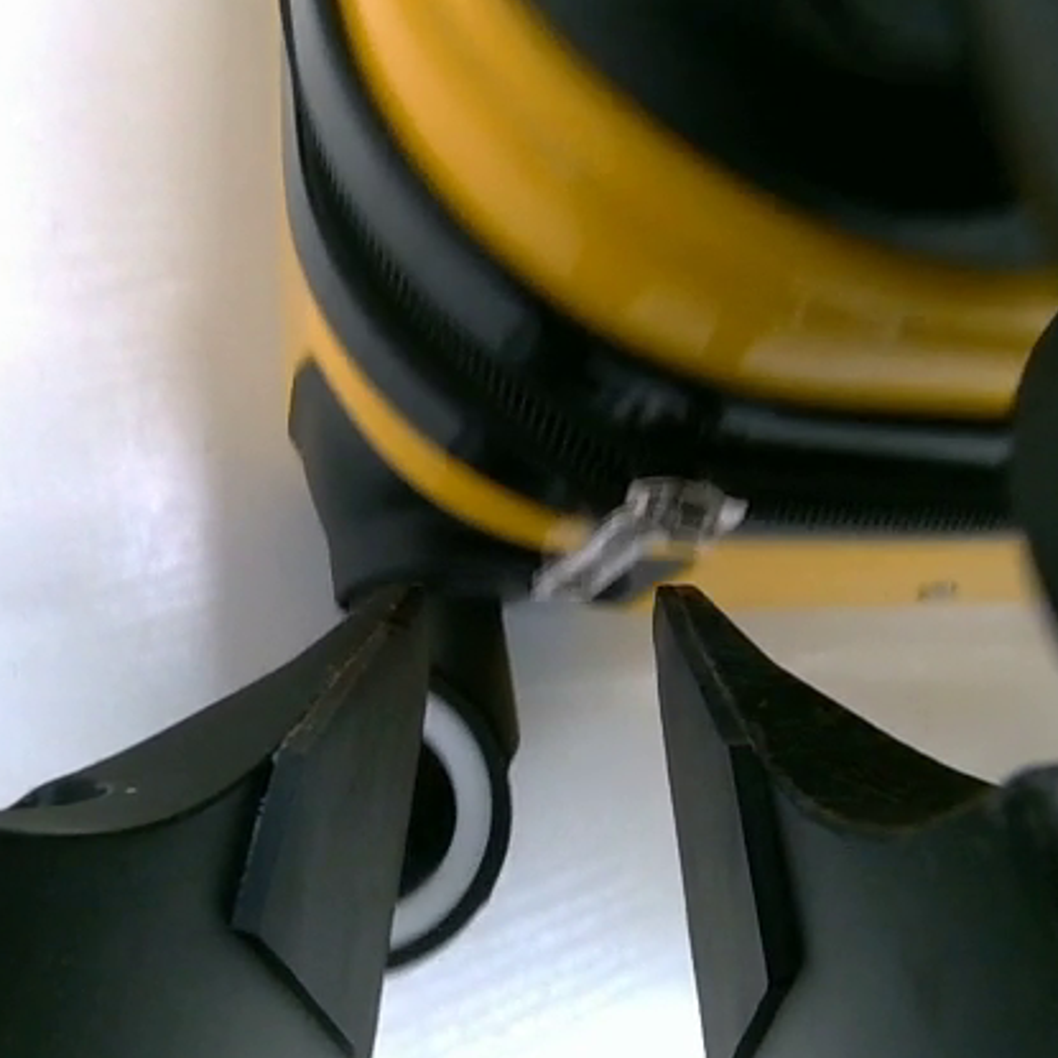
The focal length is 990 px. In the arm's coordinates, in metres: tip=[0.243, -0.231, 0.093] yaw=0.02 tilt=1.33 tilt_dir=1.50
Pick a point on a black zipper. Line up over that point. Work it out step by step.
Black zipper: at (457, 314)
Going straight down, the gripper lands at: (526, 602)
Error right in the picture ≈ -0.023 m
Error up in the picture ≈ 0.018 m
Picture right, in the arm's axes = (cos(yaw), sin(yaw)) = (cos(0.02), sin(0.02)) = (1.000, 0.020)
Picture up, in the arm's axes = (-sin(yaw), cos(yaw)) = (-0.020, 1.000)
Move = error right × picture right + error up × picture up = -0.023 × (1.000, 0.020) + 0.018 × (-0.020, 1.000) = (-0.023, 0.018) m
Target = tip + move = (0.243, -0.231) + (-0.023, 0.018) = (0.220, -0.213) m
Length of the move = √((-0.023)² + 0.018²) = 0.029 m
Lined up before the move (within 0.02 m)? 0.029 ≥ 0.02, so no
